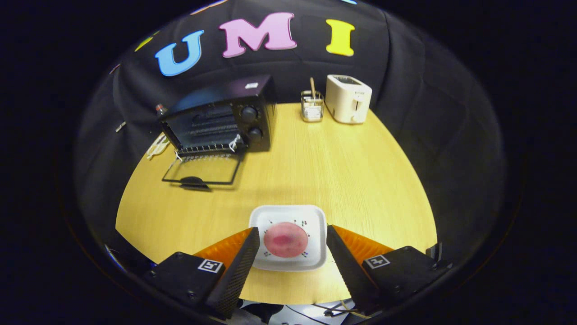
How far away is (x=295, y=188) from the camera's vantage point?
13.39 inches

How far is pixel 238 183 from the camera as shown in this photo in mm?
350

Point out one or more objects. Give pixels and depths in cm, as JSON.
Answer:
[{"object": "black toaster oven", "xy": [221, 119], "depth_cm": 45.4}, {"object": "wooden table", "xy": [324, 162], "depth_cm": 38.8}, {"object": "white plate", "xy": [315, 216], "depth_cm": 28.4}, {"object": "white toaster", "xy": [348, 98], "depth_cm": 41.8}]

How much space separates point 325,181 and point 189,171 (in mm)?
397

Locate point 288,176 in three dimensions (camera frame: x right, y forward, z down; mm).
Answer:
(-11, 362, 22)

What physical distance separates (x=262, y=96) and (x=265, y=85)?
0.248 ft

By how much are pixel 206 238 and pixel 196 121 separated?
47.0 centimetres

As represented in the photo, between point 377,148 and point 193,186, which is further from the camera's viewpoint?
point 377,148

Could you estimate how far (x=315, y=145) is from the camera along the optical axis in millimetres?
433

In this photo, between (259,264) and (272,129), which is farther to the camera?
(272,129)

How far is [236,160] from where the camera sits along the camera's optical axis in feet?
1.30

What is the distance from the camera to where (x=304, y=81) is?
633 millimetres

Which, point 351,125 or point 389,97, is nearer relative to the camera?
point 351,125

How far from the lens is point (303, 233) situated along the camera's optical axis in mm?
259

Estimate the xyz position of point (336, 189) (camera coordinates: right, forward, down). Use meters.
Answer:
(0.102, 0.334, 0.056)

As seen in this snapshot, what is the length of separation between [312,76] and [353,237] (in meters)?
0.79

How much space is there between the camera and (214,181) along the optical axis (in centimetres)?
35.3

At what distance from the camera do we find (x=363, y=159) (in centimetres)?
39.4
